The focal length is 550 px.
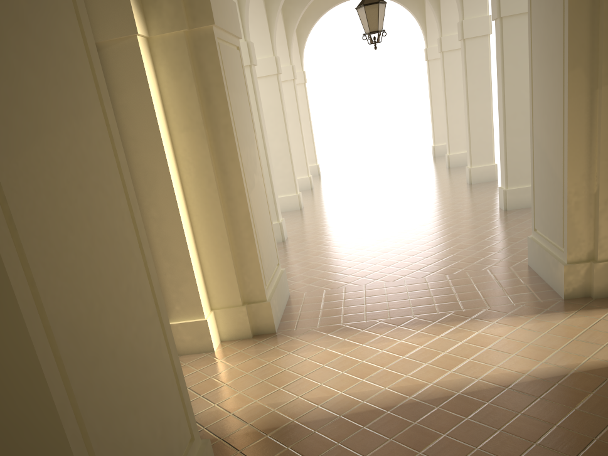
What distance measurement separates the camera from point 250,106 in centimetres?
773

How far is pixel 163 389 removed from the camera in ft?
11.1

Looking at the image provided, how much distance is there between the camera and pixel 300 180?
19.5 meters

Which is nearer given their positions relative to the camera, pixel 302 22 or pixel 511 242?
pixel 511 242

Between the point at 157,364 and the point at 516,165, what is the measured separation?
31.8 ft

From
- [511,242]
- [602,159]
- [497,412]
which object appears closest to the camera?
[497,412]

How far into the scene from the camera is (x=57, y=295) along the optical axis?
246 cm

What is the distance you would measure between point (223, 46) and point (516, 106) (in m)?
6.69

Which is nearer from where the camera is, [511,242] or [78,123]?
[78,123]

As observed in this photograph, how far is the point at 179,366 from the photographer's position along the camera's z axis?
3703mm

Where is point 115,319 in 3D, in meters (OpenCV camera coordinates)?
(-1.02, 0.50, 2.95)

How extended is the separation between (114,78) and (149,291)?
343cm

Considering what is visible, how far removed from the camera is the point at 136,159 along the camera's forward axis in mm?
6241

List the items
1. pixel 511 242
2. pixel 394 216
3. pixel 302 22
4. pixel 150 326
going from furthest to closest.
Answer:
1. pixel 302 22
2. pixel 394 216
3. pixel 511 242
4. pixel 150 326

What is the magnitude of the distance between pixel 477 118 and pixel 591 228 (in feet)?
29.8

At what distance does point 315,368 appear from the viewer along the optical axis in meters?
5.71

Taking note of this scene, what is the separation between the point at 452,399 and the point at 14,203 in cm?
381

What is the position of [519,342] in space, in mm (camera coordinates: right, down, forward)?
(2224, 1171, 5568)

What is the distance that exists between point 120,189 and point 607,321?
16.6 feet

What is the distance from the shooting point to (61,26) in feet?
9.78

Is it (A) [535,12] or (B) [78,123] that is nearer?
(B) [78,123]

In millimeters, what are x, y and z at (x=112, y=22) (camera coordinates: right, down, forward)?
(-1926, -2040, 5915)

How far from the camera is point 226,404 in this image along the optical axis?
5236 millimetres
